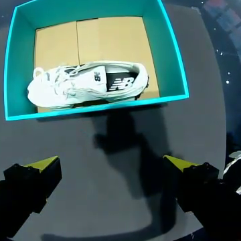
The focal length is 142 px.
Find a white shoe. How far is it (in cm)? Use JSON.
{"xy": [84, 84], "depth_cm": 27.5}
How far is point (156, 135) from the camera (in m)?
0.383
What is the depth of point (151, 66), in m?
0.385
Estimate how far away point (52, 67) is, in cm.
37.2
